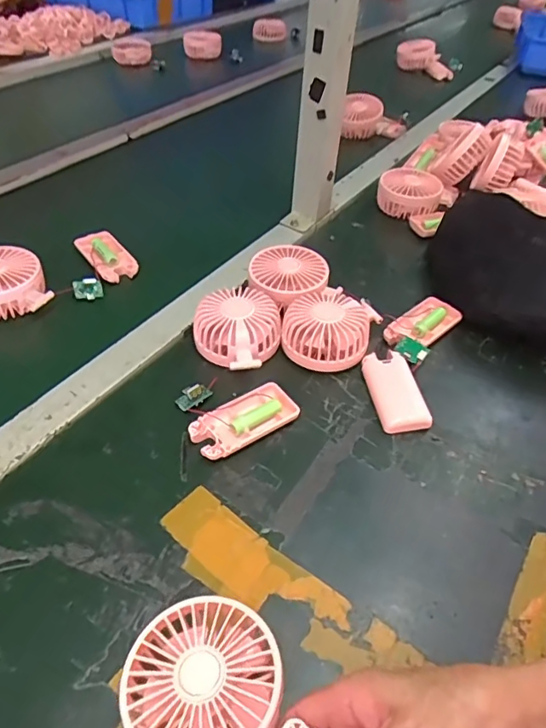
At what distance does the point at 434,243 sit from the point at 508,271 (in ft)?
0.30

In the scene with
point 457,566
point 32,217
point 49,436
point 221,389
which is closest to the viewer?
point 457,566

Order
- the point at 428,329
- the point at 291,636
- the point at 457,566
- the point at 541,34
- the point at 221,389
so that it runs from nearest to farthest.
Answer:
the point at 291,636 < the point at 457,566 < the point at 221,389 < the point at 428,329 < the point at 541,34

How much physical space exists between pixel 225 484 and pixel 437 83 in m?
1.15

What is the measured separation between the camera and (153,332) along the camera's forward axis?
0.55 m

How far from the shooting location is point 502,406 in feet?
1.65

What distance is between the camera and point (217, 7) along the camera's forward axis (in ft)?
4.46

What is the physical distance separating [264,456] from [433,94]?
44.33 inches

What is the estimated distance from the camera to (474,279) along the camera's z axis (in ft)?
1.85

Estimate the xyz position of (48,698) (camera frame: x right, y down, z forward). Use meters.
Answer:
(-0.135, 0.201, 0.314)

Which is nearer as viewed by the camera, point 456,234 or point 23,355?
point 456,234

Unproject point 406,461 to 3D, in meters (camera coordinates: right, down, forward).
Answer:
(0.115, 0.084, 0.450)

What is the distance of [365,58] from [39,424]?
1085mm

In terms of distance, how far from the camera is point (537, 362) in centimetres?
55.6

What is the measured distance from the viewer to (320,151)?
0.65 meters

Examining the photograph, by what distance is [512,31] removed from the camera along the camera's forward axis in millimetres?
1521

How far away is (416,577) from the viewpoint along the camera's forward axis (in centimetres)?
38.0

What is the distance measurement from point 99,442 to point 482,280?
42.1 cm

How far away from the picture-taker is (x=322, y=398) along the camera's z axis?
496 mm

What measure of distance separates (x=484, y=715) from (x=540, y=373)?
0.37 meters

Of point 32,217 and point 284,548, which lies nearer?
point 284,548

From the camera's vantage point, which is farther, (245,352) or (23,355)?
(23,355)

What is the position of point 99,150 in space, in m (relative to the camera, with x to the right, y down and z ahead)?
(-0.270, -0.333, 0.825)
